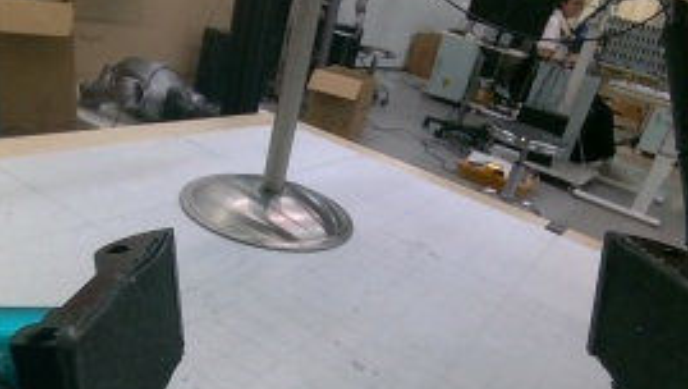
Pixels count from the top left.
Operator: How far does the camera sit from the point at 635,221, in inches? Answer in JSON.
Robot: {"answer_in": 127.0}
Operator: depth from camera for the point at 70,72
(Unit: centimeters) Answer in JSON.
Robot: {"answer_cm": 216.3}
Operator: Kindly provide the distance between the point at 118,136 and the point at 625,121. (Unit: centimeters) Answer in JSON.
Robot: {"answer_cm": 458.8}
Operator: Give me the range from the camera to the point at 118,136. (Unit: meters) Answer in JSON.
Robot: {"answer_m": 0.558}
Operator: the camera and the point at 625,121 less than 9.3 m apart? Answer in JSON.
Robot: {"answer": true}
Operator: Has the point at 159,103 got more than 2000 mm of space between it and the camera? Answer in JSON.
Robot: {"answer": true}
